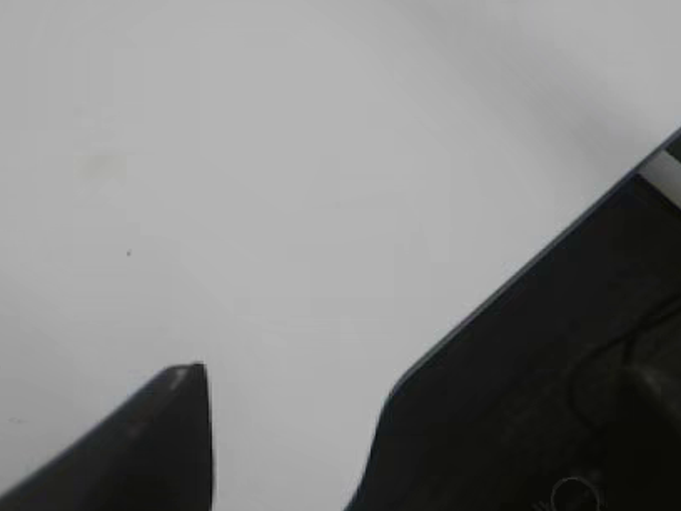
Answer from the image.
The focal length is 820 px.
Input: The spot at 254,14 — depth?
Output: 37.6 centimetres
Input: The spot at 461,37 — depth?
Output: 37.3 centimetres
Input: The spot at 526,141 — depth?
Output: 34.5 centimetres
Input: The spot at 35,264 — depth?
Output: 31.7 centimetres
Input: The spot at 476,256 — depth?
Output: 31.7 centimetres
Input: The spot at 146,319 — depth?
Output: 30.7 centimetres
